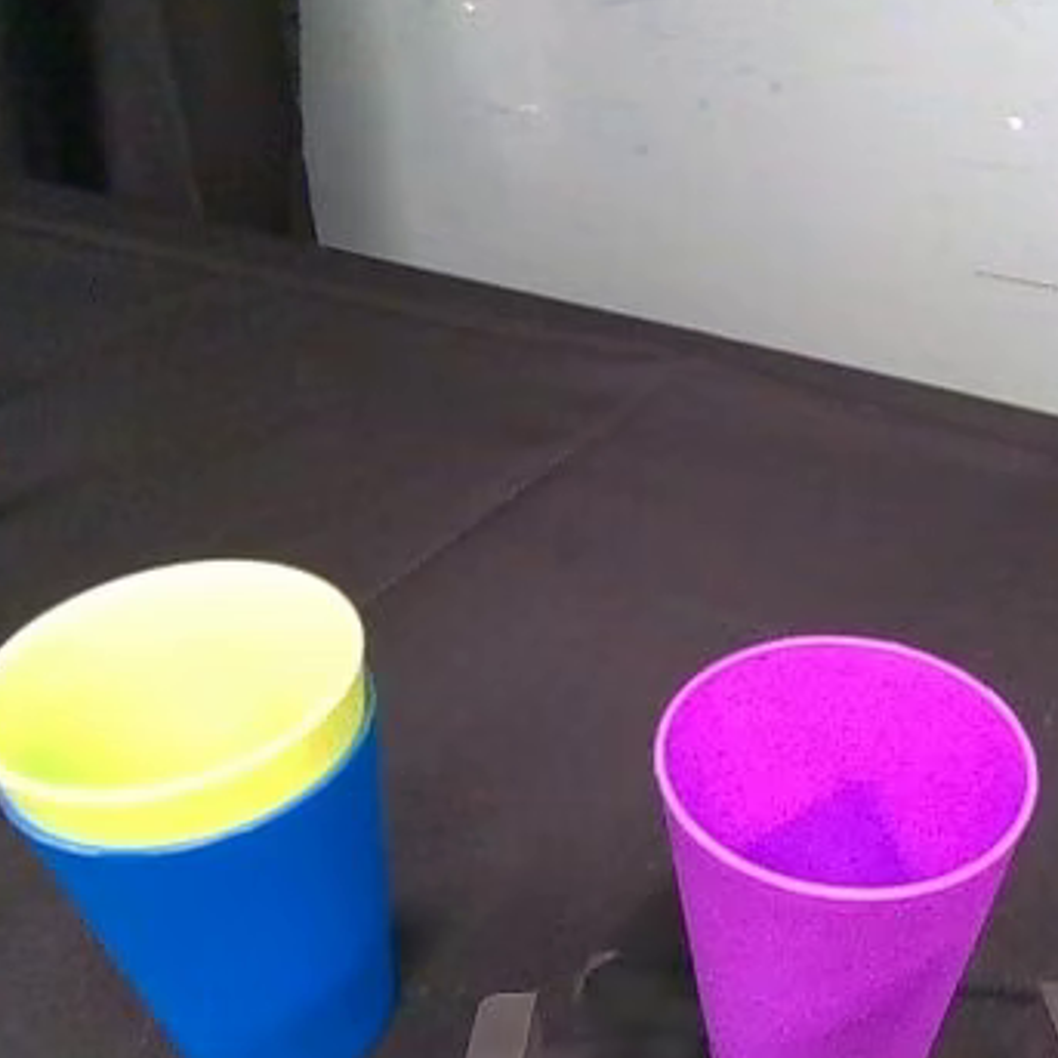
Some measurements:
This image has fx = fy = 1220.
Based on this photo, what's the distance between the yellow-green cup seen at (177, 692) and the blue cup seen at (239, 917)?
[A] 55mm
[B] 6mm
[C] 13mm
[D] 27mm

[A]

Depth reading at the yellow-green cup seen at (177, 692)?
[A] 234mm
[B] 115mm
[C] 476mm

[A]

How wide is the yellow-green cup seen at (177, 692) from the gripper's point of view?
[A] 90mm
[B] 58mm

[B]

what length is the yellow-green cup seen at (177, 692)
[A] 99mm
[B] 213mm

[A]

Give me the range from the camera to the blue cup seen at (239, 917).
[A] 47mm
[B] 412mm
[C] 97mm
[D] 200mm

[D]

